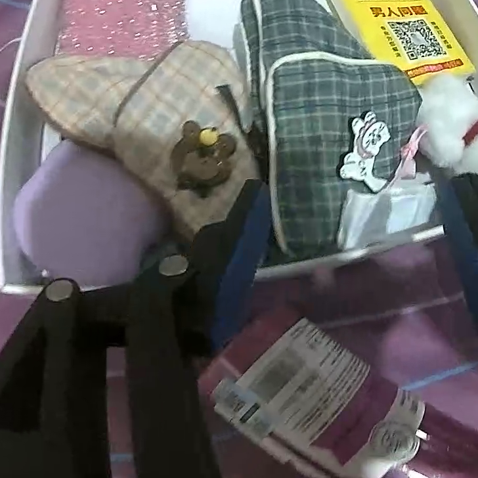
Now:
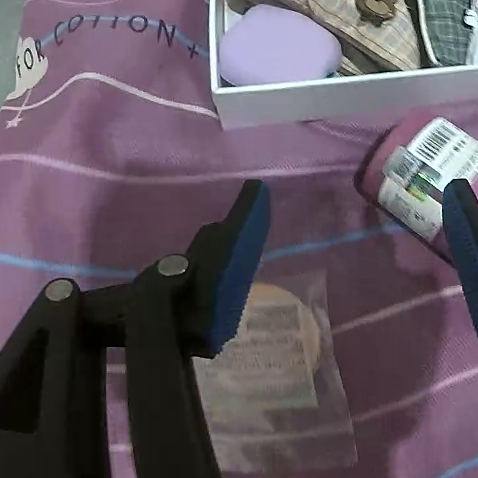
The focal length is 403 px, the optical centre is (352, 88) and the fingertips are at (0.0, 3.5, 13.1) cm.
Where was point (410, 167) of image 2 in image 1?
[242, 404]
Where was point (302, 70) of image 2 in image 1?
[102, 263]
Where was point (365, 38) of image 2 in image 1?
[186, 214]
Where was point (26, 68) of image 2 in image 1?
out of view
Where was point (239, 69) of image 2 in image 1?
[32, 253]
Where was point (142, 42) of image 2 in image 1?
out of view
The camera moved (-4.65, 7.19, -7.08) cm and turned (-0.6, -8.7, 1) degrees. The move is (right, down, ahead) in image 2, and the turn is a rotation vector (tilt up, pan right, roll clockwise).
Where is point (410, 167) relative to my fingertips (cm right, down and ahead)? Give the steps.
Match in image 1: (242, 404)
Lens distortion: too large to triangulate
Depth by eye: about 17.9 cm
Right of the camera = (x - centre x) * depth / focal length = (410 - 352) * 17.9 / 403 = 2.6 cm
Down from the camera = (y - centre y) * depth / focal length = (167 - 88) * 17.9 / 403 = 3.5 cm
Offset = (right, down, depth) - fingertips = (2.6, 3.5, 17.9) - (0.0, 3.5, 13.1) = (2.6, 0.0, 4.8) cm
Between the fingers? no
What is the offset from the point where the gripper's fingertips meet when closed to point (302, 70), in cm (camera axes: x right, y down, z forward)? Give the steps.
Match in image 1: (102, 263)
Lens distortion: too large to triangulate
Depth by eye: about 20.7 cm
Right of the camera = (x - centre x) * depth / focal length = (302 - 352) * 20.7 / 403 = -2.6 cm
Down from the camera = (y - centre y) * depth / focal length = (70 - 88) * 20.7 / 403 = -0.9 cm
Offset = (right, down, depth) - fingertips = (-2.6, -0.9, 20.7) - (0.0, 3.5, 13.1) = (-2.6, -4.4, 7.6) cm
Between the fingers? no
